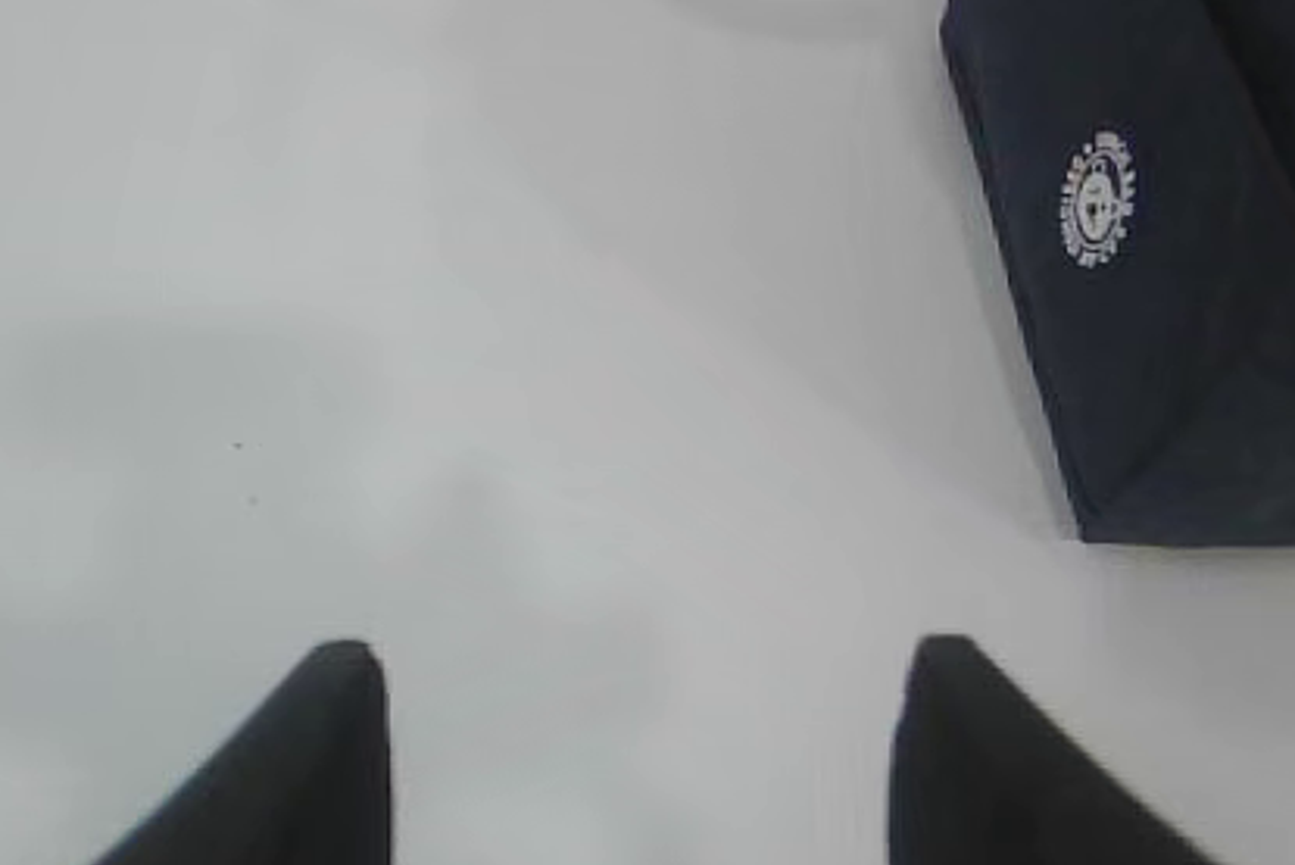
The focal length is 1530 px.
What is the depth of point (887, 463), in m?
0.433
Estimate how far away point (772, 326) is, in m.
0.465
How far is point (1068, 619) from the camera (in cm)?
40.2
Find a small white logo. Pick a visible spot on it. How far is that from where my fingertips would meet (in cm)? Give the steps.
Where the fingertips would meet: at (640, 747), depth ≈ 12.0 cm
Small white logo: at (1103, 204), depth ≈ 40.3 cm
Forward = object depth - fingertip depth = 40.3 - 12.0 = 28.3 cm
Right of the fingertips ≈ 12.6 cm
Down from the fingertips ≈ -6.8 cm
Distance = √(forward² + right² + down²) = √(28.3² + 12.6² + (-6.8)²) = 31.7 cm
